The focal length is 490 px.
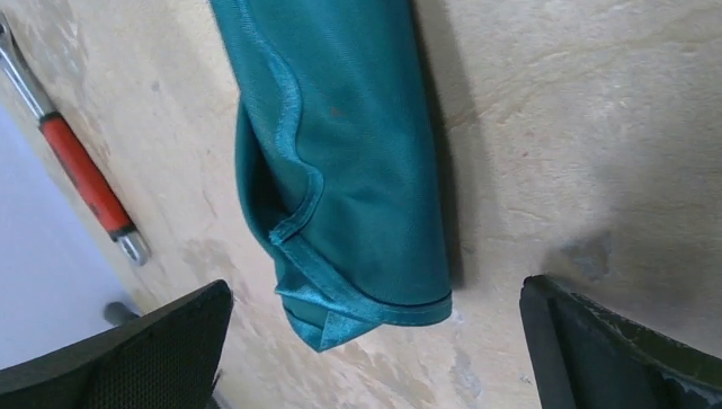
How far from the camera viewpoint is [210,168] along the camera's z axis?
10.62 inches

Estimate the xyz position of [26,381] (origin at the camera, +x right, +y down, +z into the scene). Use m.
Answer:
(-0.052, 0.028, 0.080)

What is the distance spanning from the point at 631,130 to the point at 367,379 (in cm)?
19.6

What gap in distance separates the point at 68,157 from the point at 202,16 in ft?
0.82

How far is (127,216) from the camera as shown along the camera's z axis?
406 millimetres

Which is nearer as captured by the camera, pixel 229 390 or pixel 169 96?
pixel 169 96

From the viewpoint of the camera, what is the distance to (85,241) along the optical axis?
0.55m

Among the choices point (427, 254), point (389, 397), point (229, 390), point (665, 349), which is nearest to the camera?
point (665, 349)

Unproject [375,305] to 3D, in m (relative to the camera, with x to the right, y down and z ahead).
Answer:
(0.005, 0.035, 0.166)

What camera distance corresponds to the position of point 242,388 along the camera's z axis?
418 mm

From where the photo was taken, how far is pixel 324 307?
0.18 m

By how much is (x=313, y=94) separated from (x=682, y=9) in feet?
0.32

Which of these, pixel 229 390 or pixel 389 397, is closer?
pixel 389 397

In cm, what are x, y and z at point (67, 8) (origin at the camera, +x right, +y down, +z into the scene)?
(-17.0, -11.4, 29.9)

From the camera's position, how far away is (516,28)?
11.9cm

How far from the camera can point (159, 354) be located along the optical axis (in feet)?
0.36

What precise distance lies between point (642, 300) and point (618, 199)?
3.1 centimetres

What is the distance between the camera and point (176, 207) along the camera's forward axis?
1.085 feet

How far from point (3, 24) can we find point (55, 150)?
97 mm

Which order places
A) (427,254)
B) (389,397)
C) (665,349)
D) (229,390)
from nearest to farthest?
(665,349) < (427,254) < (389,397) < (229,390)

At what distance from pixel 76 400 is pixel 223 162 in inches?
7.19

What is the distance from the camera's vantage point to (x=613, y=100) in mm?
110

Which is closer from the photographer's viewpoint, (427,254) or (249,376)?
(427,254)
